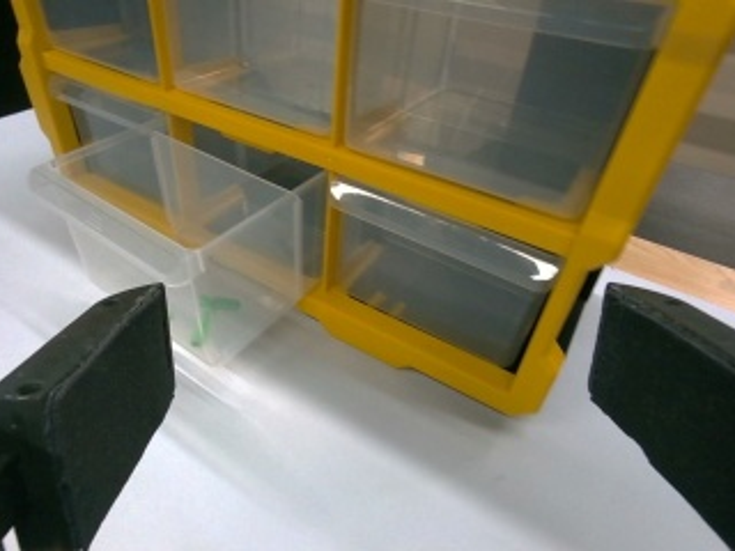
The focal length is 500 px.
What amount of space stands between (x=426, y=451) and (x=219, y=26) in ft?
0.794

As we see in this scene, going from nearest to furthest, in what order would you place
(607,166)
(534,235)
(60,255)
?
(607,166), (534,235), (60,255)

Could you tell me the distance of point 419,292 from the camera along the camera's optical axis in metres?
0.275

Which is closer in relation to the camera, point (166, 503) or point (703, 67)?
point (703, 67)

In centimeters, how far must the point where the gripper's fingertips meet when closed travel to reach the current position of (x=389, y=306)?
17.9

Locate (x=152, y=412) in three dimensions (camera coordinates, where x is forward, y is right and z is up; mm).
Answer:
(85, -38, -24)

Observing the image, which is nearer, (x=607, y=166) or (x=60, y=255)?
(x=607, y=166)

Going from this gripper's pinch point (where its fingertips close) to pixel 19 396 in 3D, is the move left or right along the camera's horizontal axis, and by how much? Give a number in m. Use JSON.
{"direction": "left", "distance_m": 0.044}

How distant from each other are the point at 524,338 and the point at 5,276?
33.5 cm

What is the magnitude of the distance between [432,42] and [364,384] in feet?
0.584

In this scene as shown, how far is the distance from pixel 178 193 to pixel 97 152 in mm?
54

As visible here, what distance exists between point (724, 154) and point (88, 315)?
136.5 cm

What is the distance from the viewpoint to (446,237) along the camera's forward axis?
23.2 cm

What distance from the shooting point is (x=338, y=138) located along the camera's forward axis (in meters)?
0.244

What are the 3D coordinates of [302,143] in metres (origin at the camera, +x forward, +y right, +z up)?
(0.253, -0.034, 0.067)

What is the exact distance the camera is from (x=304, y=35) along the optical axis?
0.752 feet

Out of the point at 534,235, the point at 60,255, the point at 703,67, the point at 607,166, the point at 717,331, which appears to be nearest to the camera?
the point at 717,331

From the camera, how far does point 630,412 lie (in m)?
0.091

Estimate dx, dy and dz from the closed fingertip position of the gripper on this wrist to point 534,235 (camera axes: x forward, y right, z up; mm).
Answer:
(98, 66, 23)

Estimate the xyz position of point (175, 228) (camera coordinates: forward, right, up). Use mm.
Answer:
(326, -128, 32)

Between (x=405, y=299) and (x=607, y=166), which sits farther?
(x=405, y=299)

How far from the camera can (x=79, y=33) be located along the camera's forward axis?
0.310 meters

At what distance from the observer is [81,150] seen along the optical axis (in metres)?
0.256

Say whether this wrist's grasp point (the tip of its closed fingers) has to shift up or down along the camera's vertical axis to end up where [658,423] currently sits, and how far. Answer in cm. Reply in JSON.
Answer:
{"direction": "down", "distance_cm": 1.8}

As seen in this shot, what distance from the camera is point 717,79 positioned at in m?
1.057

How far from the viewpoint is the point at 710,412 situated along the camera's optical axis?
75 millimetres

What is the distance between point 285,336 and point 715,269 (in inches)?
14.35
